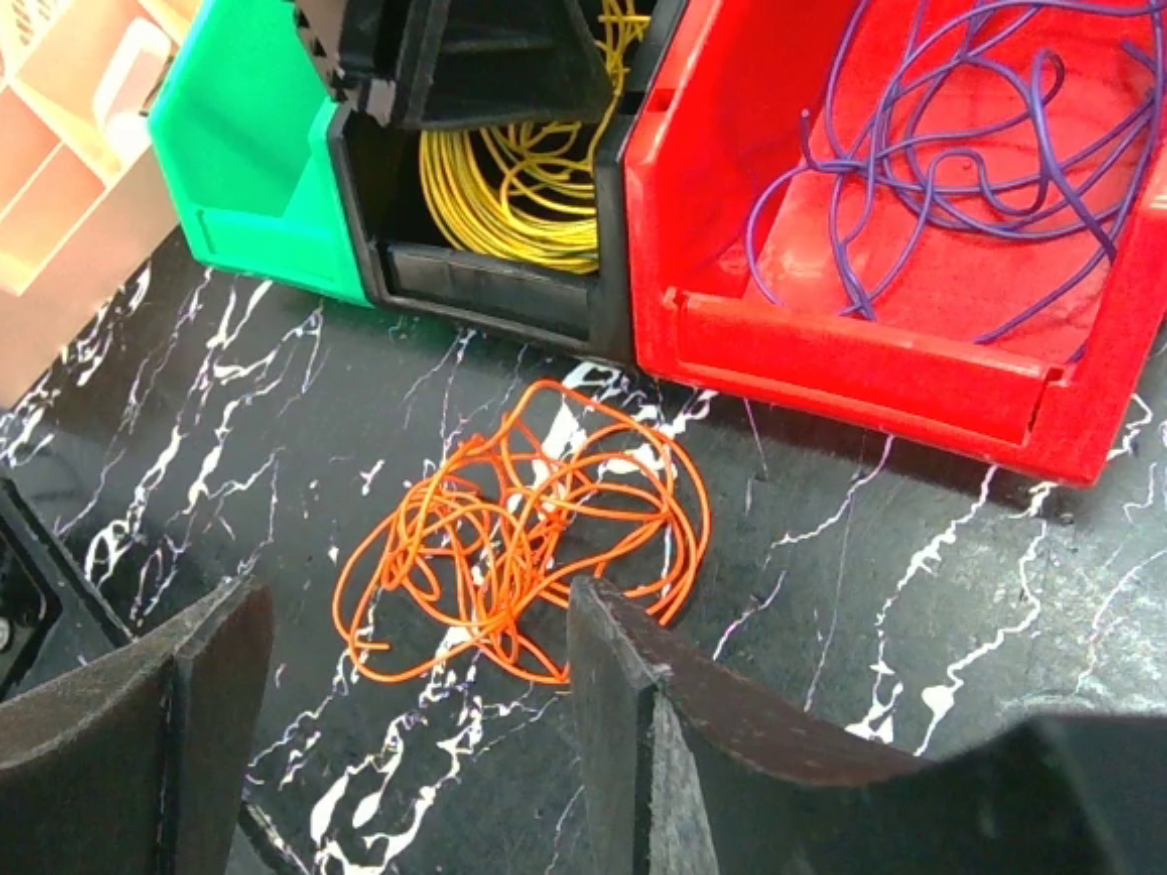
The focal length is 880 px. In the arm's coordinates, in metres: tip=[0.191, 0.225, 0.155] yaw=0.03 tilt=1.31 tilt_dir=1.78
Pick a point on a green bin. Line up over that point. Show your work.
Green bin: at (240, 115)
Where the gripper would land: (698, 696)
Offset right in the picture ~ -0.156 m
Offset up in the picture ~ 0.263 m
Picture right, in the arm's axes = (cos(yaw), sin(yaw)) = (cos(0.03), sin(0.03)) = (1.000, 0.030)
Picture up, in the arm's axes = (-sin(yaw), cos(yaw)) = (-0.030, 1.000)
Move = offset right * picture right + offset up * picture up = -0.156 * (1.000, 0.030) + 0.263 * (-0.030, 1.000) = (-0.164, 0.258) m
Goal = tip + move = (0.191, 0.225) + (-0.164, 0.258) = (0.027, 0.483) m
Distance to move = sqrt((-0.164)**2 + 0.258**2) = 0.306 m
Lined up before the move (within 0.02 m)? 0.306 >= 0.02, so no
